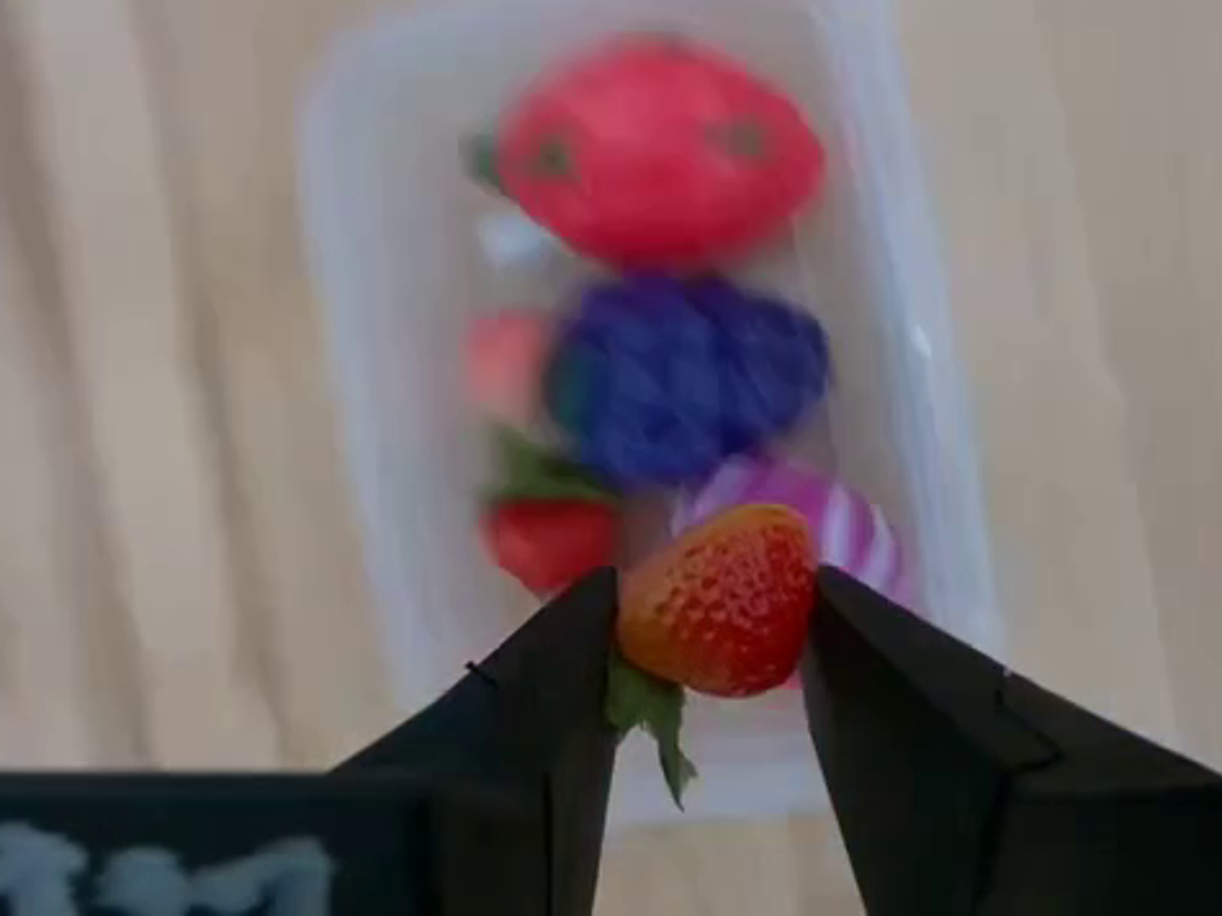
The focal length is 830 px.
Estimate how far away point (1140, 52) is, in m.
0.187
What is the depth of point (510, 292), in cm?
22.1
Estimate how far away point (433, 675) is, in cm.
23.1
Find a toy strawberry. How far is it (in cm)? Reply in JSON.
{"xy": [719, 605], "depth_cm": 9.4}
